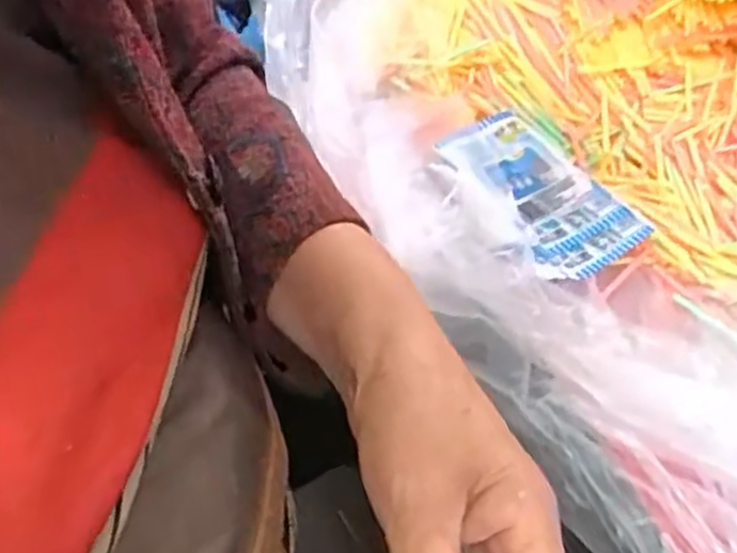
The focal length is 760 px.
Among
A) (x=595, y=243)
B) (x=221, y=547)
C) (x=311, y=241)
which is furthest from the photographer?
(x=595, y=243)

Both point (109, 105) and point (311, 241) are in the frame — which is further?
point (311, 241)

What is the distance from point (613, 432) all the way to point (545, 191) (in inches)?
6.56

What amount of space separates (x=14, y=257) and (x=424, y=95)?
351 mm

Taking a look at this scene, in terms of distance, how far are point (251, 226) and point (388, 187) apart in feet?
0.433

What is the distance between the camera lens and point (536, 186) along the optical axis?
0.440m

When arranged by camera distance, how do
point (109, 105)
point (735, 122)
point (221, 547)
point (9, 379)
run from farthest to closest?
point (735, 122) → point (221, 547) → point (109, 105) → point (9, 379)

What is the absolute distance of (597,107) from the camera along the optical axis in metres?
0.520

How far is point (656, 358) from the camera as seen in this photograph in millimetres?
345

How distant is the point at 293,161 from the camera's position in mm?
341

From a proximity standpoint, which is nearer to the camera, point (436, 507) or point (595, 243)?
point (436, 507)

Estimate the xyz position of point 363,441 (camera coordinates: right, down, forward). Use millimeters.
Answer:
(-2, 57, 262)

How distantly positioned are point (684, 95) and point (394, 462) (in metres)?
0.379

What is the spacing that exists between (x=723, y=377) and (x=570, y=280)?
8.7 cm

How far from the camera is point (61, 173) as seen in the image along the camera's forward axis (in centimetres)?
21.2

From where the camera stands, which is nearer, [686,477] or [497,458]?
[497,458]

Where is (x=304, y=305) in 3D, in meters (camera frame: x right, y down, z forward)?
(-0.026, 0.012, 0.317)

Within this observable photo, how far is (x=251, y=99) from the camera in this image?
1.184ft

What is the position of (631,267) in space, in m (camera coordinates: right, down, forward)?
(0.144, -0.005, 0.417)

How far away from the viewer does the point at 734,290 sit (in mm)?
407

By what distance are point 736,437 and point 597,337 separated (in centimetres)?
7.3

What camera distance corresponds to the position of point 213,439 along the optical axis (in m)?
0.294

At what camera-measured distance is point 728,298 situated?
1.321ft
